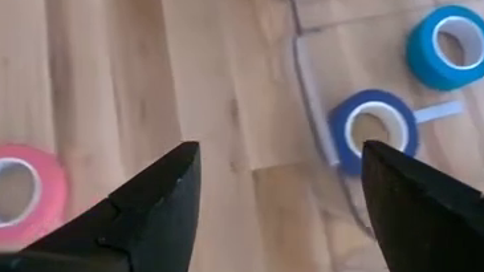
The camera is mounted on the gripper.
Operator: Loading items starting from the right side of the image, is the pink tape roll loaded before or after the light blue tape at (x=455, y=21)?
Robot: after
Operator: Suppose the camera faces due south. Is the light blue tape on the east or west side of the pink tape roll?
Robot: west
